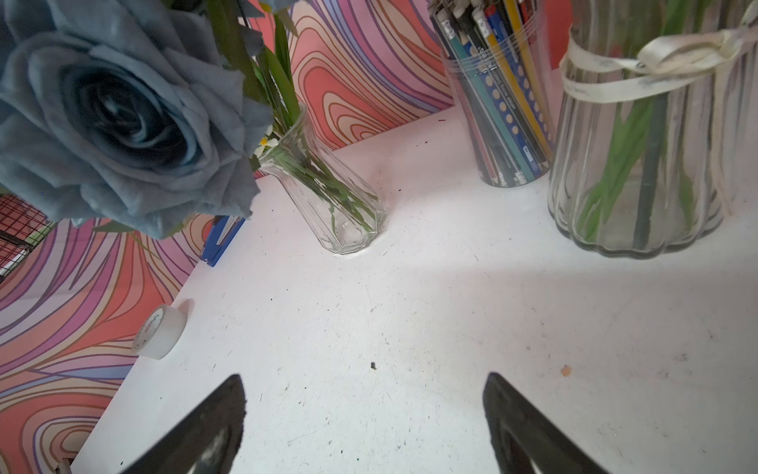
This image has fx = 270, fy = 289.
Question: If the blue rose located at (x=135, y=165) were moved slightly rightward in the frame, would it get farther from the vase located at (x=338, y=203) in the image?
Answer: no

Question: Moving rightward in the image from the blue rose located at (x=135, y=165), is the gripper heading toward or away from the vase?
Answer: toward

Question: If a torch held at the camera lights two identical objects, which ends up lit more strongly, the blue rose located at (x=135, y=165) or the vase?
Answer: the blue rose

